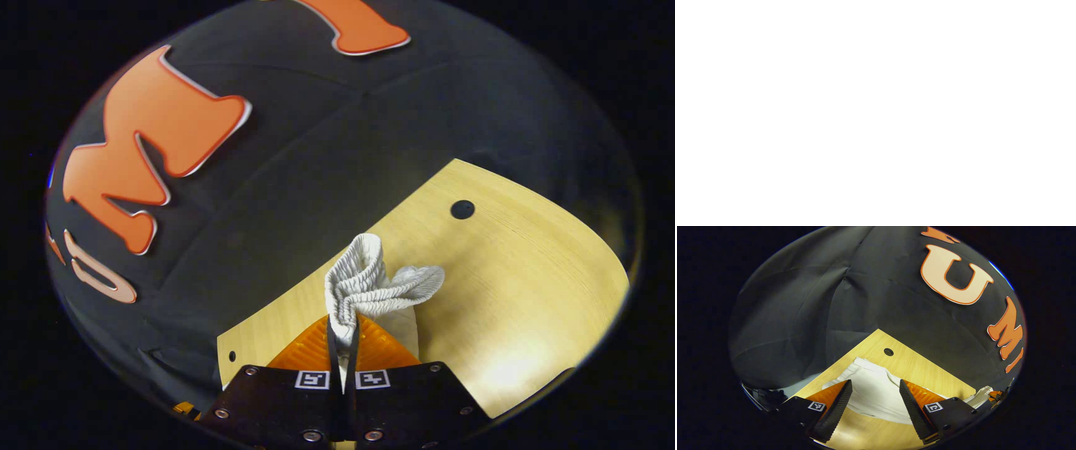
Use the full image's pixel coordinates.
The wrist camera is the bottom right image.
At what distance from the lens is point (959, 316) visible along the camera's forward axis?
339 millimetres

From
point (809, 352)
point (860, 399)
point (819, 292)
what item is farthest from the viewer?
point (809, 352)

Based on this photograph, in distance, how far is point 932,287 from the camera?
0.338 meters

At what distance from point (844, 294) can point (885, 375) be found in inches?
19.59

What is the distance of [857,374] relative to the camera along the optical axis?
36.3 centimetres

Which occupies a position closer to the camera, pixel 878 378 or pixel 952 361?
pixel 878 378

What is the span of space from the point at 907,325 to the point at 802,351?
0.677 meters

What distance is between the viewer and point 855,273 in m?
0.383

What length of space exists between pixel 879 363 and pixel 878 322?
0.993 feet

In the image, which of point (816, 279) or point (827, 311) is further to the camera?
point (827, 311)

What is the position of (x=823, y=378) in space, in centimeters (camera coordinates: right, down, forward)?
(-18.9, 15.6, 29.7)

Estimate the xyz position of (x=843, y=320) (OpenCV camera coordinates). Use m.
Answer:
(-0.193, -0.134, 0.557)

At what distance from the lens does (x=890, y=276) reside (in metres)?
0.393

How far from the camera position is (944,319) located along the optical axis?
1.314 ft

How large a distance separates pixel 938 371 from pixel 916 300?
541mm

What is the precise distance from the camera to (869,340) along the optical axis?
574 millimetres

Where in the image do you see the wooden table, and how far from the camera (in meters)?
(913,366), 0.542 meters

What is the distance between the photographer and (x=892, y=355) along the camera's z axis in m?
0.550
